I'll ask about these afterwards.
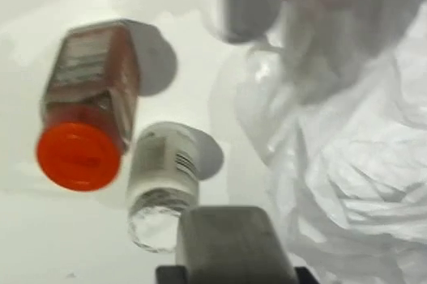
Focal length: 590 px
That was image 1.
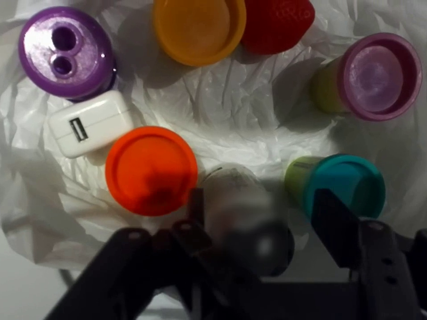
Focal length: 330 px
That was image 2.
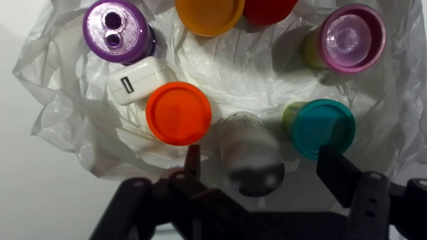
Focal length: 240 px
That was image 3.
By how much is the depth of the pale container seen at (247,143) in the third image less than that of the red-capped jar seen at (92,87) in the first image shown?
13.1 cm
